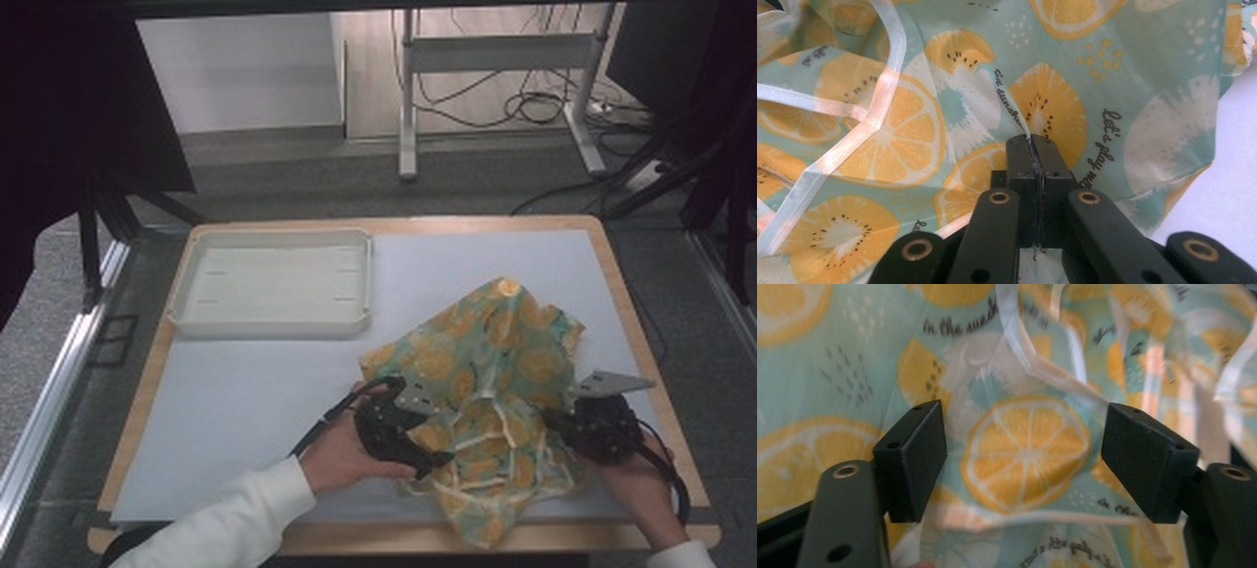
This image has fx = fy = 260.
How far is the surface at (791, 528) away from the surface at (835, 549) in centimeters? 2.5 centimeters
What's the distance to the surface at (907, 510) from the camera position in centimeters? 8.1 centimeters
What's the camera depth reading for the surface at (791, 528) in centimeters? 6.4 centimeters
